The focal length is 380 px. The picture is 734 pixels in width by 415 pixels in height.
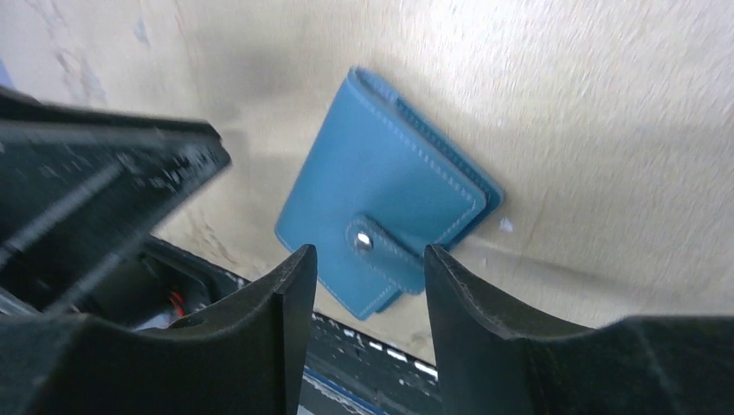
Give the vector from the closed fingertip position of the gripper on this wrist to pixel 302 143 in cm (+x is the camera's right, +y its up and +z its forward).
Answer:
(-3.6, 5.2, 4.6)

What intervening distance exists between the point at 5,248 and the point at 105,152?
42 millimetres

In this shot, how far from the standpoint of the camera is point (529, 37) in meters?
0.12

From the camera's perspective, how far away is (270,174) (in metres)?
0.22

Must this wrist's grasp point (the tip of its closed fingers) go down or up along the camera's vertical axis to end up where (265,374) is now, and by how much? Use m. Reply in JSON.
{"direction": "down", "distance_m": 0.019}

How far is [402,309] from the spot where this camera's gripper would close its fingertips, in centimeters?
6.8

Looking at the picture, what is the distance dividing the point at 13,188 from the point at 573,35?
6.95 inches

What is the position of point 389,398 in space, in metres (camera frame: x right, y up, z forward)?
(0.010, -0.119, 0.241)

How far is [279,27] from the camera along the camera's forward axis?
17.2cm

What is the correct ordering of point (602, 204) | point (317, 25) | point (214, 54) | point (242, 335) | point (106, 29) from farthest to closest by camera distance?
point (106, 29)
point (214, 54)
point (317, 25)
point (602, 204)
point (242, 335)

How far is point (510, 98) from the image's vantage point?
12.7 centimetres

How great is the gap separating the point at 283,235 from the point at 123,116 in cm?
9.5

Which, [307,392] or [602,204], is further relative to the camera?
[307,392]

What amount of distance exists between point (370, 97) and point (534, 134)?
6.0 cm

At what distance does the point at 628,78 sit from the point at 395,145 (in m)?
0.07

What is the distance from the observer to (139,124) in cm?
17.9

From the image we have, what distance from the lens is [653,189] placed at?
0.375ft

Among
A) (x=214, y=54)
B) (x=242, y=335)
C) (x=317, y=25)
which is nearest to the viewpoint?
(x=242, y=335)

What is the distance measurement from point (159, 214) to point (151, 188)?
0.01 metres

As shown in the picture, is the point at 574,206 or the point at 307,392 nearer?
the point at 574,206

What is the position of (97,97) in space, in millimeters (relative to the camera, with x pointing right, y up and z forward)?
(-237, 100, 318)

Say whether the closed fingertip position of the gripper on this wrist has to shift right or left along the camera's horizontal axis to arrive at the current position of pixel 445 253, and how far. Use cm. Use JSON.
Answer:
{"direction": "right", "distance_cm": 2.6}

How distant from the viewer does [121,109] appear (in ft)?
0.99

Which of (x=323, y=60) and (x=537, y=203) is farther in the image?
(x=323, y=60)

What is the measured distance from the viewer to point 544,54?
116mm

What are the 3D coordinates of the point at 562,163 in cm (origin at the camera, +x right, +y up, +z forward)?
(6.4, 1.7, 12.7)

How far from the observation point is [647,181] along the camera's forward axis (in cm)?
11.4
